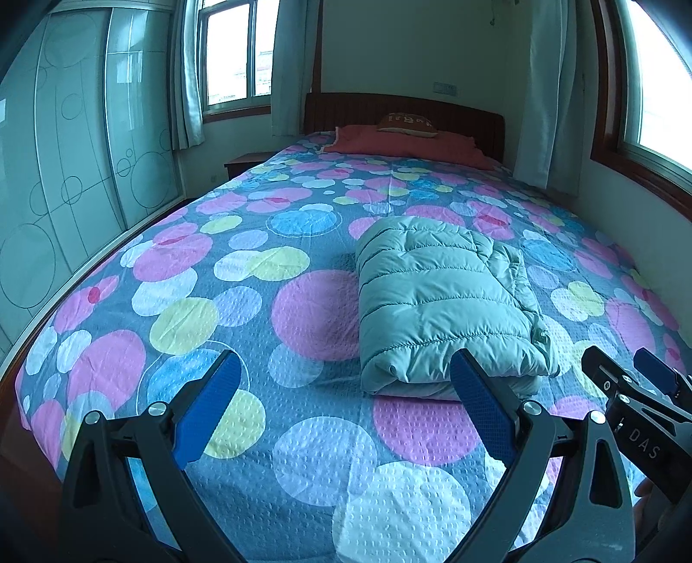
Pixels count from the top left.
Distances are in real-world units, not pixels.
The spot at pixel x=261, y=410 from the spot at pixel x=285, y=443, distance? They're about 44 mm apart.
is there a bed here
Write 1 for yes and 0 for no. 1
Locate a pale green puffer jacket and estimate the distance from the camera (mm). x=440, y=298, 267 mm
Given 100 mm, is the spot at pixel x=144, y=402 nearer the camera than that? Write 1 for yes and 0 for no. 0
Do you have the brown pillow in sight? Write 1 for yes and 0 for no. 1
